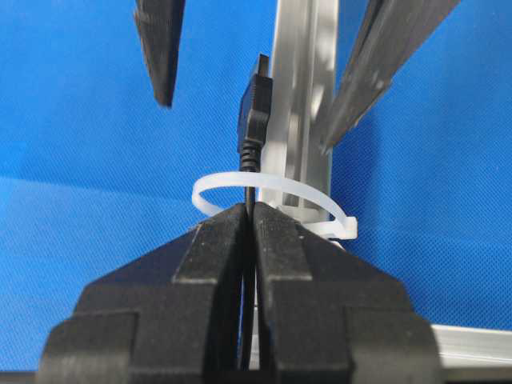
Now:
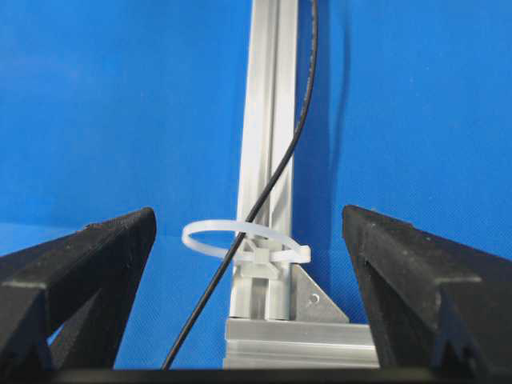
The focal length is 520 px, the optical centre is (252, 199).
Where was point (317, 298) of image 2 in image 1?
hidden
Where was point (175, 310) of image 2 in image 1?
hidden
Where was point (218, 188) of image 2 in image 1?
[233, 142]
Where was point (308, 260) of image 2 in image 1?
[354, 236]
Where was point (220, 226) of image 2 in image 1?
[246, 180]
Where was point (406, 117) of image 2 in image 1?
[467, 67]
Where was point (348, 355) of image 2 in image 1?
hidden
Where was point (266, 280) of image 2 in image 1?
hidden
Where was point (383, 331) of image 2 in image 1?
on the gripper
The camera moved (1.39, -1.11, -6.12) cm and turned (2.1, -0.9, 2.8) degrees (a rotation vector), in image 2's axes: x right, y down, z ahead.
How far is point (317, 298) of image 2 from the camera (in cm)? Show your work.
Match in image 1: hidden, so can't triangulate
Depth ≈ 25.9 cm
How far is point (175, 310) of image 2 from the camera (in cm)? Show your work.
Match in image 1: hidden, so can't triangulate
Depth ≈ 28.4 cm
